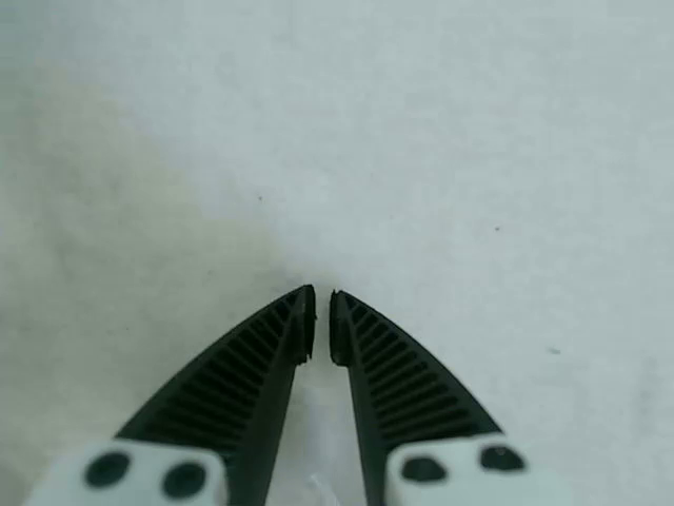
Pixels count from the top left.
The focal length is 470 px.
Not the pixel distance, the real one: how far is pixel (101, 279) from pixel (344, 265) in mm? ~79mm.
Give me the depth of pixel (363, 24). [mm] ~141mm.
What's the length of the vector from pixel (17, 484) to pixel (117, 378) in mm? ~51mm.
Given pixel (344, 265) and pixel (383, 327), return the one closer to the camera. Pixel (383, 327).
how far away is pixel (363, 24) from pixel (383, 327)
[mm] ~90mm.
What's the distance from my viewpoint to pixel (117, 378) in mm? ~161mm.
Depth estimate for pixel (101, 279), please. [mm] ~154mm.
